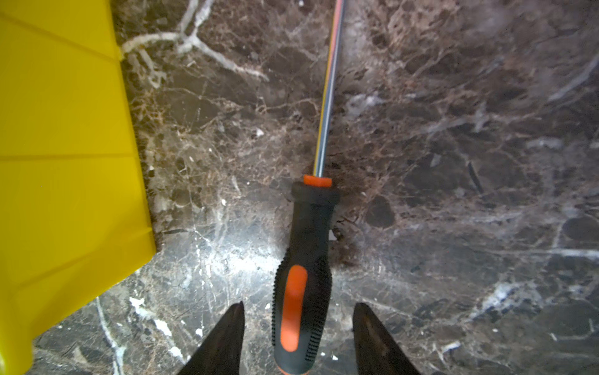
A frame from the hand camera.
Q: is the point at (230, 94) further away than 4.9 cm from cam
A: Yes.
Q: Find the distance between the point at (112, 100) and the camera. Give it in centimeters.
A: 11.1
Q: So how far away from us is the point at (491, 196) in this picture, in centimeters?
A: 10.7
